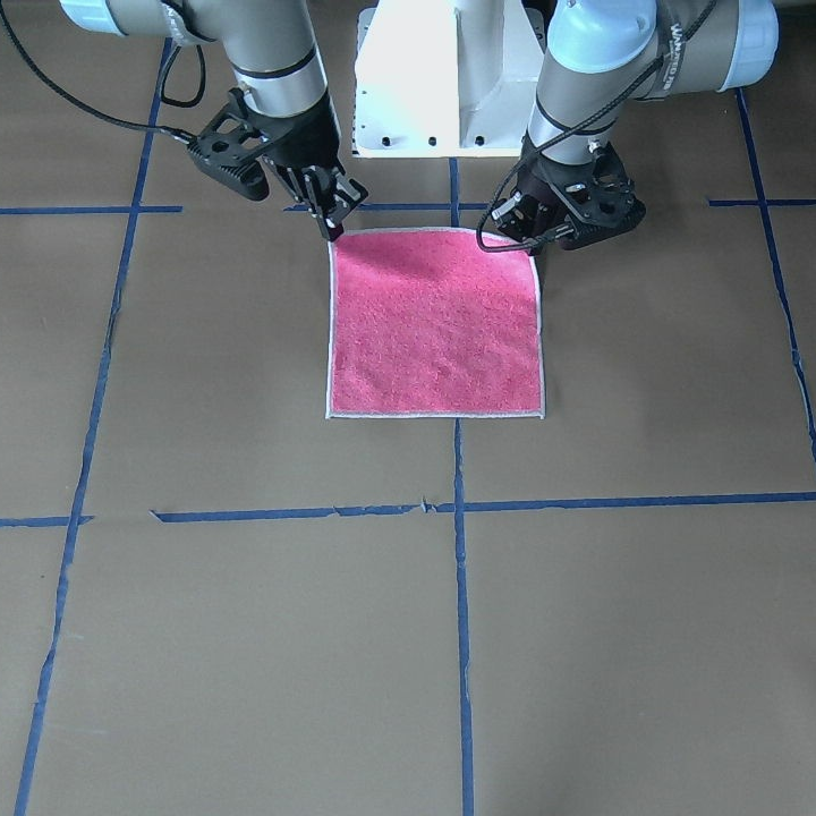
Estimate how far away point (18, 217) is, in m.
0.96
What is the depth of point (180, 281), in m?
0.93
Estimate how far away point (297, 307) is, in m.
0.93
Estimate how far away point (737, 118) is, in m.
1.07
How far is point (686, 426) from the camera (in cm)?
88.5
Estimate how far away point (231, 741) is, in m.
0.73
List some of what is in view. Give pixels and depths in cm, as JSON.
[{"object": "pink towel grey back", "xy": [424, 321], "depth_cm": 92.3}]
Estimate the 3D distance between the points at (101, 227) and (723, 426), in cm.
78.7
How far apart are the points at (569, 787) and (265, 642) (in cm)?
32.3
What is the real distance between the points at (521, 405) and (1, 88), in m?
0.82
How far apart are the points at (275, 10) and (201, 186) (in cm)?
43.3
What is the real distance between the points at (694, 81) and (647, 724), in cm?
58.4
